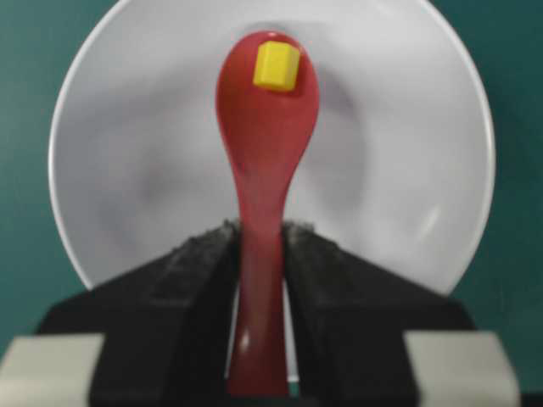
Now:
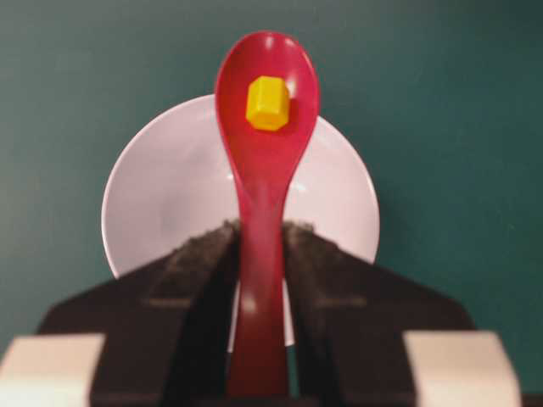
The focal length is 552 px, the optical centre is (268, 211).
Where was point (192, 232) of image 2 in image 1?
[203, 173]
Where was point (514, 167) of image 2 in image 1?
out of view
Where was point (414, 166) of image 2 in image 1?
[532, 24]
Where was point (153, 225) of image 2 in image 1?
[144, 174]
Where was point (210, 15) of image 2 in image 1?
out of view
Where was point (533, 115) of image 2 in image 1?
out of view
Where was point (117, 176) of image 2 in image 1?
[66, 117]
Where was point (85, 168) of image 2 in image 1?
[45, 91]
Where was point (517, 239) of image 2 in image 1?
out of view
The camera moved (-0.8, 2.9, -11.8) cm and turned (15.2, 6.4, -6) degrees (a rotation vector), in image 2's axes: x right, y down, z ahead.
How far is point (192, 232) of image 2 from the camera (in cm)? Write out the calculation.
Same point in image 1: (203, 173)
Lens distortion: small
With the camera's turn undone = (203, 173) rotated by (-15.2, -6.4, 6) degrees = (134, 311)
Parallax in y = 311 - 232 = 79 px
Pixels from centre = 311 - 211 = 100 px
Depth = (focal length × move down - pixels from centre × move ahead) / parallax = (552 × 2.9 - 100 × (-11.8)) / 79 = (1600.8 - (-1180)) / 79 = 2780.8 / 79 = 35.2 cm
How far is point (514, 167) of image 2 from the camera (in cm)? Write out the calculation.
Same point in image 1: out of view, so can't triangulate
Estimated depth ≈ 40.8 cm
